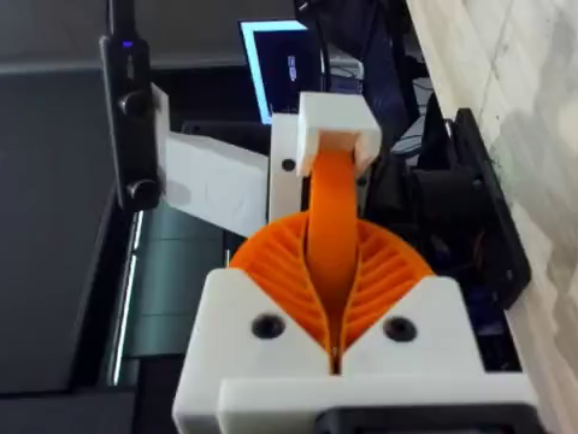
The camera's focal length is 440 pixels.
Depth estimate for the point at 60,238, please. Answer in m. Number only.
2.840
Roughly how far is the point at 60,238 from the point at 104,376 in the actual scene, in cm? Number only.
89.0
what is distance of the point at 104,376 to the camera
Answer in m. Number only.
2.615
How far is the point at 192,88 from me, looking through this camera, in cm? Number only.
371.4
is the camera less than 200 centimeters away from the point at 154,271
no
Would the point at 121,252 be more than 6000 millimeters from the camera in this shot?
no
